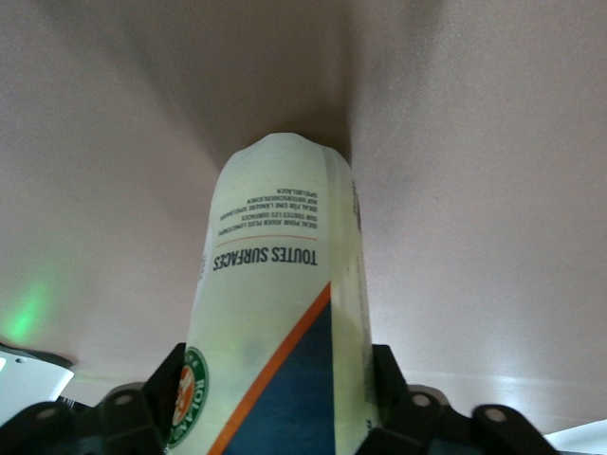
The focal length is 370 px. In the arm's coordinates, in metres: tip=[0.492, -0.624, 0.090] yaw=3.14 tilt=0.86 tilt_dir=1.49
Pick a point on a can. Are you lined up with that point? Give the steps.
Can: pixel (285, 313)
Where the gripper would land if lowered vertically: (300, 202)
Error right in the picture ≈ 0.004 m
Error up in the picture ≈ 0.059 m (measured in the arm's xy plane; from this camera angle, the point appears below the landing spot)
Picture right, in the arm's axes = (cos(yaw), sin(yaw)) = (cos(3.14), sin(3.14)) = (-1.000, 0.002)
Picture up, in the arm's axes = (-sin(yaw), cos(yaw)) = (-0.002, -1.000)
Move = error right * picture right + error up * picture up = 0.004 * (-1.000, 0.002) + 0.059 * (-0.002, -1.000) = (-0.004, -0.059) m
Goal = tip + move = (0.492, -0.624) + (-0.004, -0.059) = (0.488, -0.683) m
Distance to move = sqrt((-0.004)^2 + (-0.059)^2) = 0.059 m
Lined up (within 0.02 m)? 0.059 >= 0.02, so no
